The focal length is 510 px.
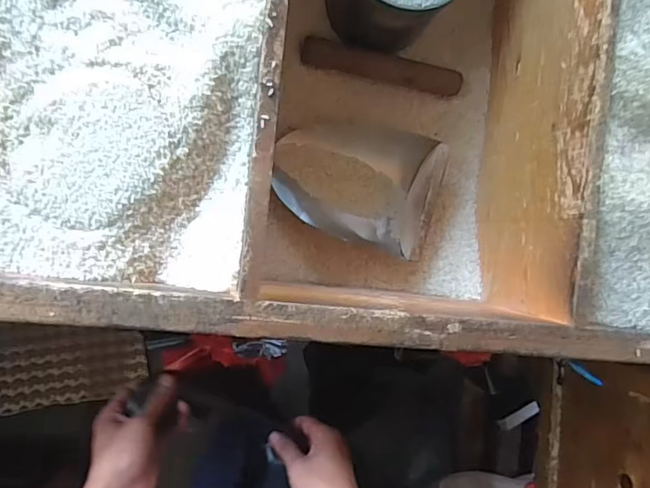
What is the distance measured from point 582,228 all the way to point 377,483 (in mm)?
1083

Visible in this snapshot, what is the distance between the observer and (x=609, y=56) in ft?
1.477

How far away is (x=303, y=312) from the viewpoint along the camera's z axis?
0.401 meters

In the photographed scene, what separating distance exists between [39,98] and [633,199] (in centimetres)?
50.6

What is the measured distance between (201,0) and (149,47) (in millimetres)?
60

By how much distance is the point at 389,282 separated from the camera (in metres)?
0.622

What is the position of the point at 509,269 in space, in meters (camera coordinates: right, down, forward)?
(0.202, 0.028, 0.555)

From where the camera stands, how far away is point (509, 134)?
583mm

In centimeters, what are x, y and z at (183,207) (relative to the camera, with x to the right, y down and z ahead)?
(-12.2, -3.2, 43.4)

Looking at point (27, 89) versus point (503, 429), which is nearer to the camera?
point (27, 89)

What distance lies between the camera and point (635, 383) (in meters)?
0.593

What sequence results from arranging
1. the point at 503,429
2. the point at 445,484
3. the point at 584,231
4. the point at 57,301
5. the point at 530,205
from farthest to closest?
the point at 503,429 → the point at 445,484 → the point at 530,205 → the point at 584,231 → the point at 57,301

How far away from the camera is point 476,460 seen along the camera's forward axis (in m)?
1.187

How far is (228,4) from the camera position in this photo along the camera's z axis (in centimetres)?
42.3

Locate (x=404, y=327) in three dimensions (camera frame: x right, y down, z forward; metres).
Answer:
(0.066, 0.069, 0.418)

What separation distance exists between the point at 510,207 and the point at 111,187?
16.18 inches

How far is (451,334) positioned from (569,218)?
0.529 feet

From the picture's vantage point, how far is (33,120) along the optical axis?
1.317ft

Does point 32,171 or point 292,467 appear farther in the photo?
point 292,467

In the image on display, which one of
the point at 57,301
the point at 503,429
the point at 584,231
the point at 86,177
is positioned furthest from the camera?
the point at 503,429

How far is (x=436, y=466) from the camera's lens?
1240mm

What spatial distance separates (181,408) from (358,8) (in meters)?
0.468

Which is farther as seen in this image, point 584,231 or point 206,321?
point 584,231
